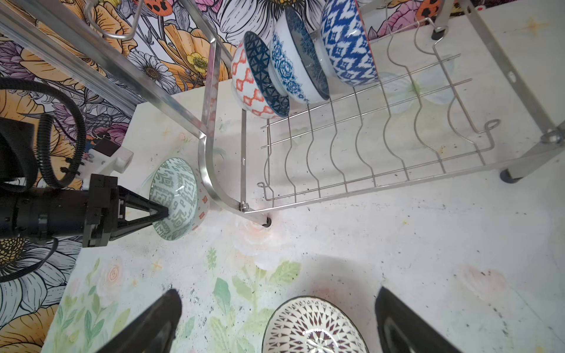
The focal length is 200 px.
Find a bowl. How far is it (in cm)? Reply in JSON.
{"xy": [259, 98], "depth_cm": 25.7}
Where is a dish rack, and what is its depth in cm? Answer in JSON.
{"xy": [315, 166], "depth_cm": 32.7}
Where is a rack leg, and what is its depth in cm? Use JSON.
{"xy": [442, 21], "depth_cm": 29.0}
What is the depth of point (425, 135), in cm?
27.4
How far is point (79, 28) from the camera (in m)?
0.128
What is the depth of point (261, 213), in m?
0.302
